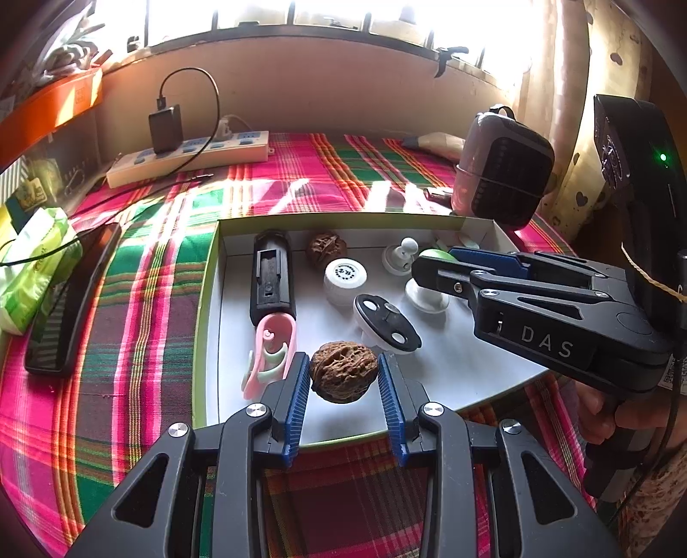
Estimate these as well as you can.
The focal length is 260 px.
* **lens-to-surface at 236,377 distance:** 13.2 cm
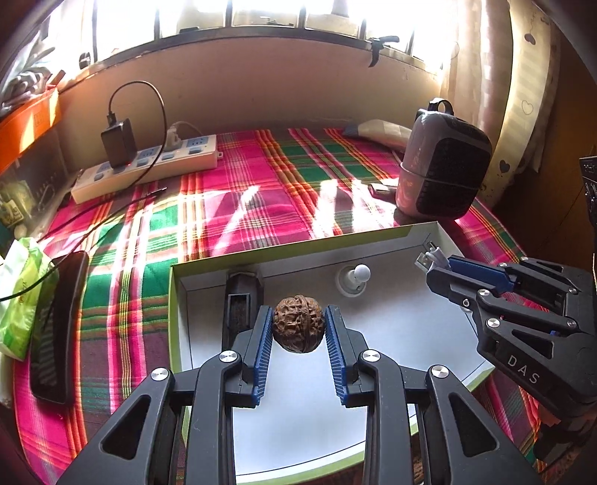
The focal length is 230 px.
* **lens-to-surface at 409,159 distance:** 21.1 cm
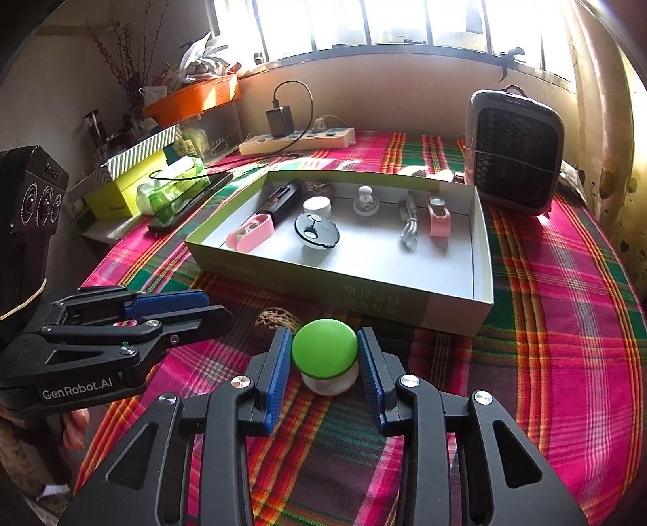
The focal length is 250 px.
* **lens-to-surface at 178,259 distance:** 24.7 cm
